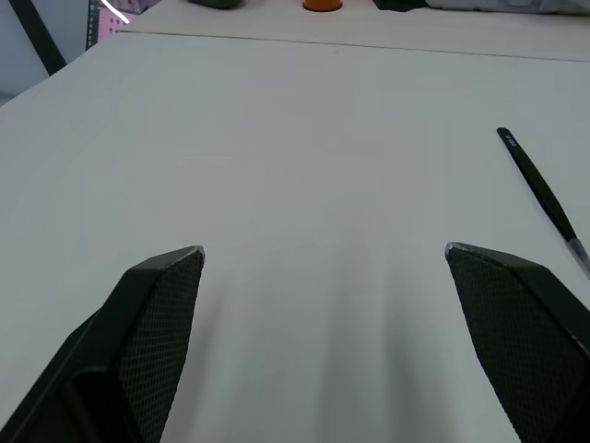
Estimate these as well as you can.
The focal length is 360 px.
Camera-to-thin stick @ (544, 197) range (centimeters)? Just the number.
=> 19.1
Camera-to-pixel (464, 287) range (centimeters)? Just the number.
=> 9.4
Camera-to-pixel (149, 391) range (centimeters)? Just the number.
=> 6.5
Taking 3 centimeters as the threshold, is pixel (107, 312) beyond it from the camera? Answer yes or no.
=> Yes.
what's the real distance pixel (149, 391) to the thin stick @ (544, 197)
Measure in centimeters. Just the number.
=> 20.7
